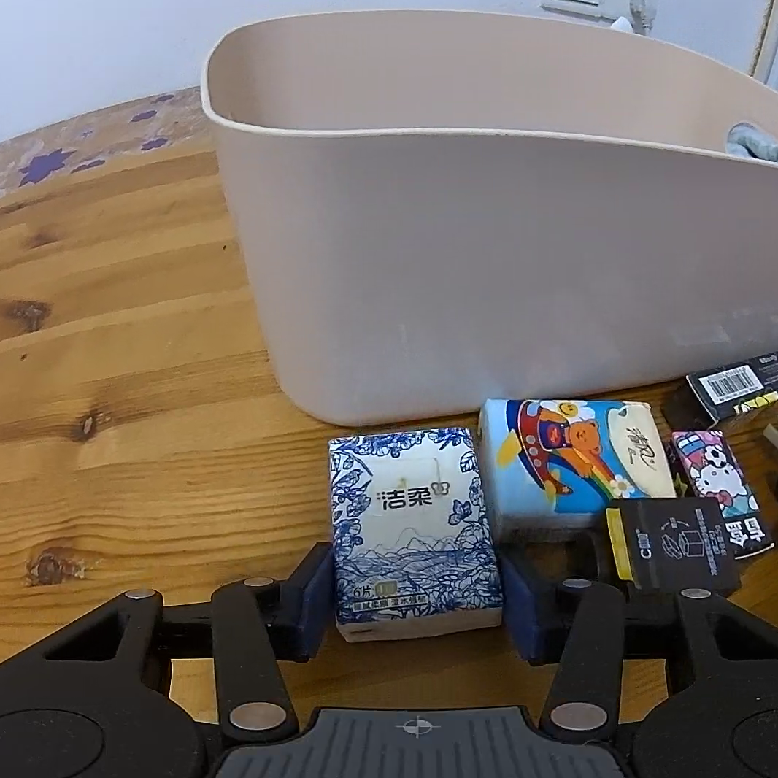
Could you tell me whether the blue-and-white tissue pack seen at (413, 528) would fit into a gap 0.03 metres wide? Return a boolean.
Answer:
False
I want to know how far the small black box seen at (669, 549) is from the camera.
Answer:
About 14.4 centimetres from the camera.
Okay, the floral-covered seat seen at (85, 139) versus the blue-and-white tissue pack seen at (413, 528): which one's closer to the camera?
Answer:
The blue-and-white tissue pack is closer.
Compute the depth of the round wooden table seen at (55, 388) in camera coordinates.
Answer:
That's 21.1 centimetres.
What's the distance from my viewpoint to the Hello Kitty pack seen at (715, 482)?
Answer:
That's 16.9 centimetres.
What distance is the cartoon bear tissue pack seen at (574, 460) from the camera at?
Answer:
I'd estimate 17.4 centimetres.
